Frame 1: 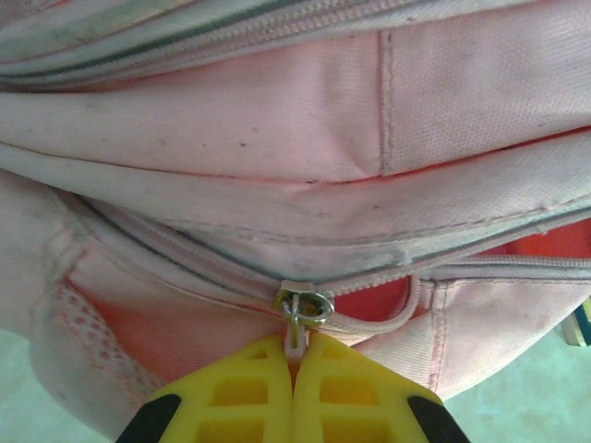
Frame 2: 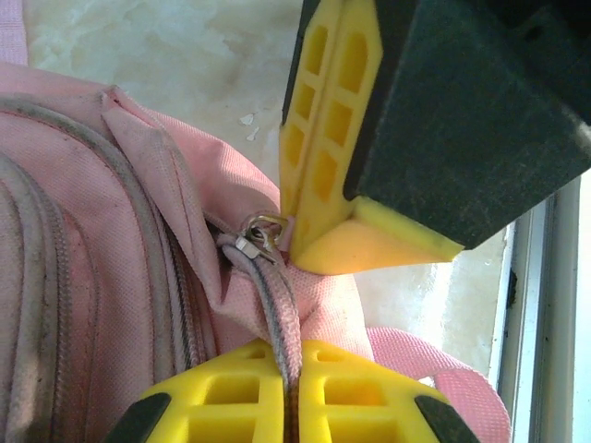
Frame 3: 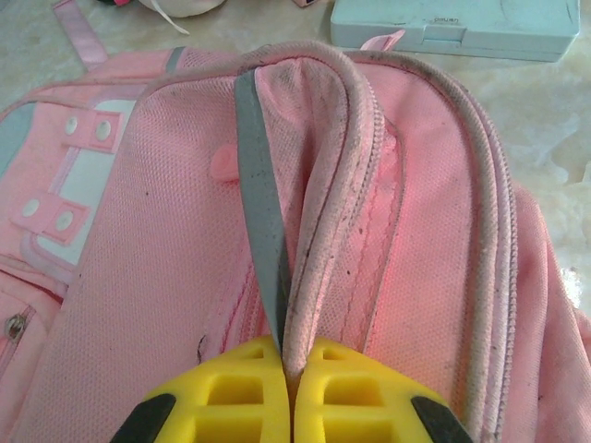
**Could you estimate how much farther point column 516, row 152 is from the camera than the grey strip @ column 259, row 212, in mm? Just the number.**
160

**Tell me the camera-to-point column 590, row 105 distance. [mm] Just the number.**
276

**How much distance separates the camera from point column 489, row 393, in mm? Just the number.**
87

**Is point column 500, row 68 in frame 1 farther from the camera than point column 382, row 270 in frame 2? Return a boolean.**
false

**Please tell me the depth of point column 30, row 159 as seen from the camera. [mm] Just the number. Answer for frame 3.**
262

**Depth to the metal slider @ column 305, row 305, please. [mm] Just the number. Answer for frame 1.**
91

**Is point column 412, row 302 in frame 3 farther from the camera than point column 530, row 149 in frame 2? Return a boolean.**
true

